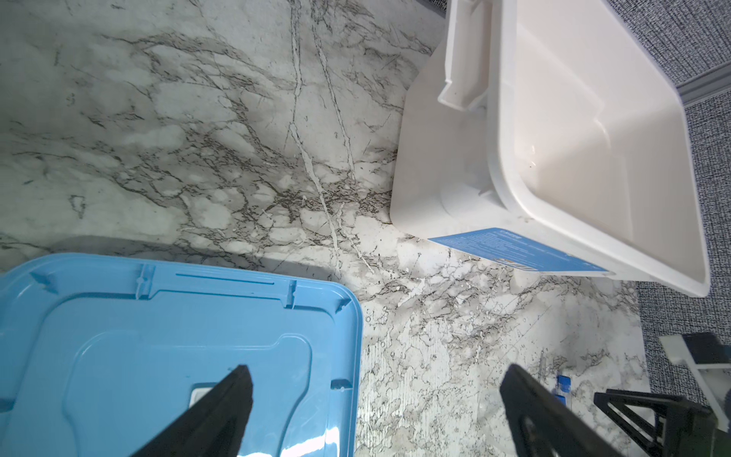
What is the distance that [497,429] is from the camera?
0.329 meters

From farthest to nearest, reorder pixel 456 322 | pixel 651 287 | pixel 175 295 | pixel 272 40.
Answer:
pixel 651 287 > pixel 456 322 > pixel 272 40 > pixel 175 295

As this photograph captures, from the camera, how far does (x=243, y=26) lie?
255 mm

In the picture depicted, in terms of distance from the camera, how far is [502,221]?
189 millimetres

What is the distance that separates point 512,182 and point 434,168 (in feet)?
0.277

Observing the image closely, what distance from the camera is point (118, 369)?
176mm

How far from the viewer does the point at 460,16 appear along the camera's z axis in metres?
0.170

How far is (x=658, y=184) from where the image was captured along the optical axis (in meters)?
0.308

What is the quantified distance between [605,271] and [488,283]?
12.5 cm

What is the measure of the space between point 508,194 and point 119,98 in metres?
0.293

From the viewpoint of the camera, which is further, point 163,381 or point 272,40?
point 272,40

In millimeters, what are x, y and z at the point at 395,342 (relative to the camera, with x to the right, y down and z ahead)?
(21, 111, 281)

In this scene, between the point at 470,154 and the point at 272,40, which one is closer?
the point at 470,154

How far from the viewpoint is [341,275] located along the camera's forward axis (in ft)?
0.866

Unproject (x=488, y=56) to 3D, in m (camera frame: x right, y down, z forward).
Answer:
(0.071, -0.106, 0.163)

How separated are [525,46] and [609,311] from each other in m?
0.500

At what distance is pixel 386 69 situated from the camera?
0.331 meters

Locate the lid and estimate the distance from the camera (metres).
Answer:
(158, 336), 0.188 metres
